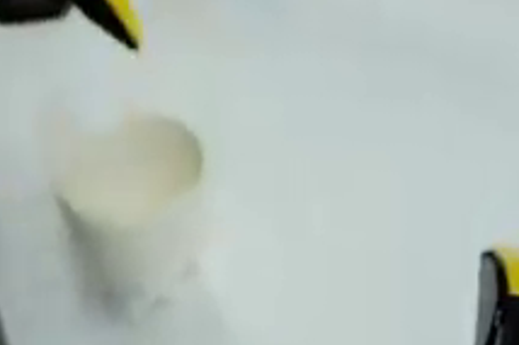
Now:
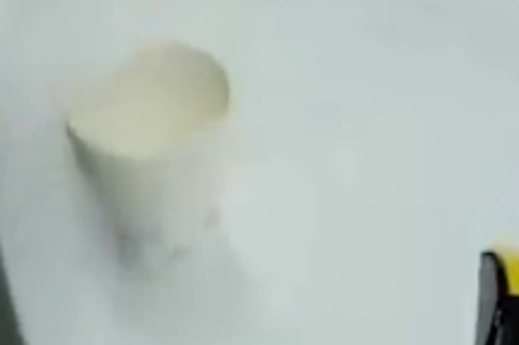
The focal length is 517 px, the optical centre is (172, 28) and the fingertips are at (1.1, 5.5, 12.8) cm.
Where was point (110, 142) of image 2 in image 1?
[93, 209]
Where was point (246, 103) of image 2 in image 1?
[221, 160]
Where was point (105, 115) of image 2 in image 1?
[88, 183]
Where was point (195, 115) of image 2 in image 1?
[170, 184]
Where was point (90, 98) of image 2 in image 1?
[74, 166]
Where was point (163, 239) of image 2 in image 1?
[145, 293]
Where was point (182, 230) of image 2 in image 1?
[162, 284]
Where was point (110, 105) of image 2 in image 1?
[92, 174]
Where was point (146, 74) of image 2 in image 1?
[124, 145]
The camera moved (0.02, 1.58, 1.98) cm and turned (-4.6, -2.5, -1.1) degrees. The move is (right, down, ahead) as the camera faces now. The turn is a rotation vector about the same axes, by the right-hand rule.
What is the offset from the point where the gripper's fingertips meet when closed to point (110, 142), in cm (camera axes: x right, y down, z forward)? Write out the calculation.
Same point in image 1: (93, 209)
Lens distortion: too large to triangulate
Depth ≈ 19.9 cm
Right of the camera = (x − centre x) × depth ÷ focal length = (110 − 172) × 19.9 ÷ 517 = -2.4 cm
Down from the camera = (y − centre y) × depth ÷ focal length = (142 − 28) × 19.9 ÷ 517 = 4.4 cm
From the fingertips = (right, down, depth) − fingertips = (-2.4, 4.4, 19.9) − (1.1, 5.5, 12.8) = (-3.5, -1.1, 7.1) cm
If I closed now, would that point be between the fingertips? no
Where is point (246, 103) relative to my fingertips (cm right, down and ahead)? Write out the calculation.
Same point in image 1: (221, 160)
Lens distortion: too large to triangulate
Depth ≈ 36.7 cm
Right of the camera = (x − centre x) × depth ÷ focal length = (246 − 172) × 36.7 ÷ 517 = 5.3 cm
Down from the camera = (y − centre y) × depth ÷ focal length = (103 − 28) × 36.7 ÷ 517 = 5.3 cm
From the fingertips = (right, down, depth) − fingertips = (5.3, 5.3, 36.7) − (1.1, 5.5, 12.8) = (4.2, -0.2, 23.9) cm
If I closed now, would that point be between the fingertips? no
